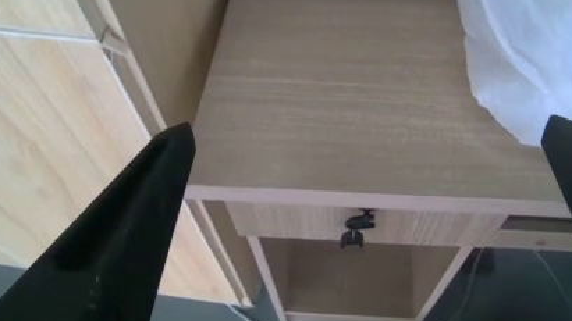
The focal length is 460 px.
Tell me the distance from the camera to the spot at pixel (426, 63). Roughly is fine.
19 in
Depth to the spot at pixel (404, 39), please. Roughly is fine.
20 in
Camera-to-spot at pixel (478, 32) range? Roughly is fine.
17 in
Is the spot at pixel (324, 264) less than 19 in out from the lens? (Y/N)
N
